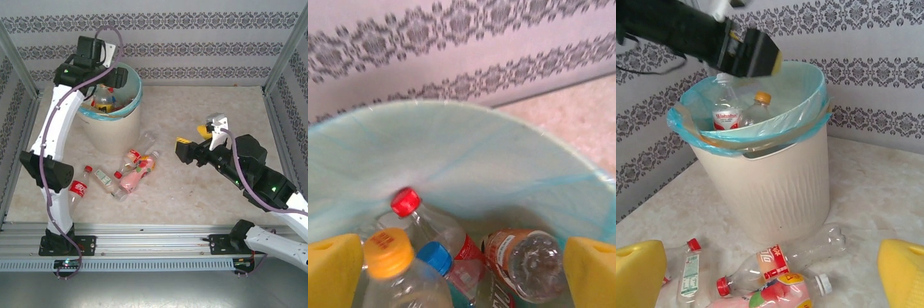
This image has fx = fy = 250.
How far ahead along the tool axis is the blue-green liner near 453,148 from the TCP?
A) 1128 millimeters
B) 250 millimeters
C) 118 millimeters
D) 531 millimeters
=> C) 118 millimeters
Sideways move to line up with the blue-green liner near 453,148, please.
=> left by 8 millimeters
